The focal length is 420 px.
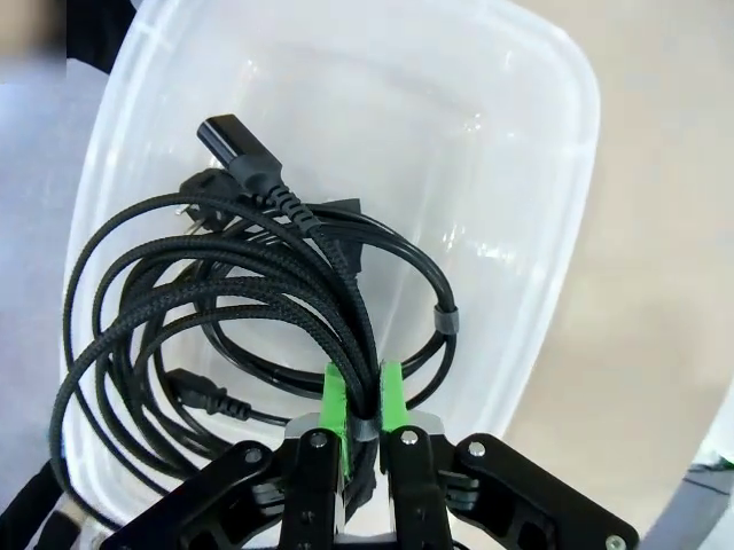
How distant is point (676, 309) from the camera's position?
0.303 metres

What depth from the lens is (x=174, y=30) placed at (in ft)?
0.505

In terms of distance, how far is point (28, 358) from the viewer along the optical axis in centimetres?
117.1

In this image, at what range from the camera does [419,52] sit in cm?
20.0

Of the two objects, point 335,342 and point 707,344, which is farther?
point 707,344

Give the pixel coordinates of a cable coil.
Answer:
(326, 287)

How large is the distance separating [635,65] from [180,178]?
354 millimetres

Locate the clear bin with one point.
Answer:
[552, 228]

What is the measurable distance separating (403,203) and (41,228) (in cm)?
137.6

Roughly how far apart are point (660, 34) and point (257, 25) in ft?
1.091

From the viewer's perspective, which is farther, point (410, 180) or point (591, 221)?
point (591, 221)

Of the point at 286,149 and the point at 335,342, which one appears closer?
the point at 335,342

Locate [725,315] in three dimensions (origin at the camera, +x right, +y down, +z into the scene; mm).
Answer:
(368, 33, 311)

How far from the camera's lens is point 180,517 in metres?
0.076

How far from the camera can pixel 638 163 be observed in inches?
10.80

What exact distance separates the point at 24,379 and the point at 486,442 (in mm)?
1766

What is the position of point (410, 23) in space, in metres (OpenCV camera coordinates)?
(0.021, -0.124, 0.171)

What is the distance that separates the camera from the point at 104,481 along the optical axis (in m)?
0.193

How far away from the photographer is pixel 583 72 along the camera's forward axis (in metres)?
0.150
